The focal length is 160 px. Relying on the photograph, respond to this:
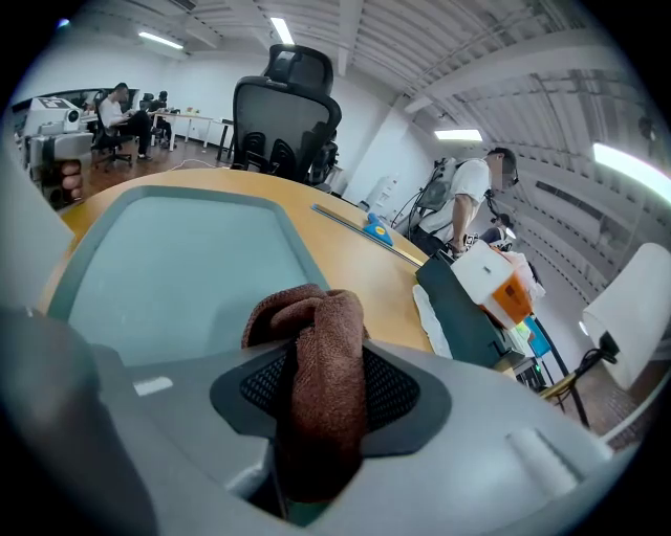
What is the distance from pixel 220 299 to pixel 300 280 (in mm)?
82

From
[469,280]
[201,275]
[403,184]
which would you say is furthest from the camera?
[403,184]

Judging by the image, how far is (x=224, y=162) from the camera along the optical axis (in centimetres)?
253.8

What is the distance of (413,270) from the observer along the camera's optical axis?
37.1 cm

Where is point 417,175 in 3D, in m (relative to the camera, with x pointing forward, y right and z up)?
(3.444, 2.168, 2.231)

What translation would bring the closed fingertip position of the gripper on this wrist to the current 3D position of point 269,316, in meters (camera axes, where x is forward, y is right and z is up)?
(0.002, -0.039, 0.014)

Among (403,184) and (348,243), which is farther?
(403,184)

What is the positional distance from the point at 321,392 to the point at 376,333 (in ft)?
0.382

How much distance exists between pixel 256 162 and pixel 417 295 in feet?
2.588

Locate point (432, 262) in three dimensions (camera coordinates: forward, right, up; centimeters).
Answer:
(30.6, 21.4, 0.2)

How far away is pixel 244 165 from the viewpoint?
0.627 m

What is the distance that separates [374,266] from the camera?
285 millimetres

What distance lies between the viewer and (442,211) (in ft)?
2.810

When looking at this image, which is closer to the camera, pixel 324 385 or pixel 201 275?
pixel 324 385

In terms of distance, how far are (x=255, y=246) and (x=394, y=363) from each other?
0.178 metres

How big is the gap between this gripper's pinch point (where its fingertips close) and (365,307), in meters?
0.097

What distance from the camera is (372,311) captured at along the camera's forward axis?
0.191 metres

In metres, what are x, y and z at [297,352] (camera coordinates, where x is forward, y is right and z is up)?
(0.093, -0.023, -0.058)

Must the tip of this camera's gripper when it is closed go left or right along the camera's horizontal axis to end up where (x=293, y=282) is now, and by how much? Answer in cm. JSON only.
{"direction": "left", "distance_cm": 3.5}

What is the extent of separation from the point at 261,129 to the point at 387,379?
899mm

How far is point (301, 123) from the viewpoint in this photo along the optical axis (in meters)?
0.506

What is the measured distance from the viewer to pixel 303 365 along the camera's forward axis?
0.081 m

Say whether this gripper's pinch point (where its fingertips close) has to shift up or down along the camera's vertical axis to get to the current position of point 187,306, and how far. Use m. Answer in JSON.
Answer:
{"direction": "up", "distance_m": 0.020}

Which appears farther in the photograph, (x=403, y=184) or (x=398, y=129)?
(x=403, y=184)

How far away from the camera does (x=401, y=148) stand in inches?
121.90

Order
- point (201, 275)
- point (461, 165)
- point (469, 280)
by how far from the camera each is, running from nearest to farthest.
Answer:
point (201, 275), point (469, 280), point (461, 165)

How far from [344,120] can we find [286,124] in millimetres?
3582
